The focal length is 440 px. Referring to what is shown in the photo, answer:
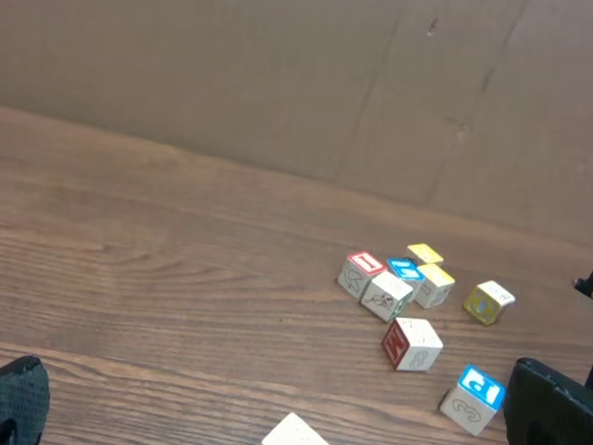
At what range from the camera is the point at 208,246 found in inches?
16.37

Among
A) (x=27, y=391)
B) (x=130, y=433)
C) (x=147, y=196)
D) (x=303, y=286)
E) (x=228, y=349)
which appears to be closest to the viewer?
(x=27, y=391)

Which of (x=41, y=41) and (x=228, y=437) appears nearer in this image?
(x=228, y=437)

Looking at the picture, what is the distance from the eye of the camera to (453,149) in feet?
2.067

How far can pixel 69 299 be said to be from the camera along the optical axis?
0.307 m

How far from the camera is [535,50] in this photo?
0.571 meters

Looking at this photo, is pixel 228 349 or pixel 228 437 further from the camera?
pixel 228 349

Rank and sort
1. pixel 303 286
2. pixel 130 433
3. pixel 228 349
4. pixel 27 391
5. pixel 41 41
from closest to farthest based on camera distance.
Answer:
pixel 27 391 → pixel 130 433 → pixel 228 349 → pixel 303 286 → pixel 41 41

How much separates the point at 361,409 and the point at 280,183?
343mm

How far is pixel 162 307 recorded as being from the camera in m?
0.329

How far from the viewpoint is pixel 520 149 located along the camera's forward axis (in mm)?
636

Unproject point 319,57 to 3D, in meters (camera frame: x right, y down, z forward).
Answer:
(0.028, -0.207, 0.556)

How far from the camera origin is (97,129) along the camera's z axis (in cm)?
56.4

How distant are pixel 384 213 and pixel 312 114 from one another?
165 millimetres

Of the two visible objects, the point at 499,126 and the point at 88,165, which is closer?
the point at 88,165

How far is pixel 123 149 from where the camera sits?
53.7cm

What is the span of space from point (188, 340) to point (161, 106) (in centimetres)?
37.0

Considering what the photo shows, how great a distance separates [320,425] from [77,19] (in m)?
0.526

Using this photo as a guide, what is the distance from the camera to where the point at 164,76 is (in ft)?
1.824

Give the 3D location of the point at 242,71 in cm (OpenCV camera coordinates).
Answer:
(-7.0, -19.3, 55.9)

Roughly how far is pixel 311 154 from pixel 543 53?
1.048 feet

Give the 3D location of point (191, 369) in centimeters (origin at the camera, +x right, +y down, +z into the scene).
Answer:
(-7.1, 9.9, 29.0)

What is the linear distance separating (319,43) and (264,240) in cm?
26.4
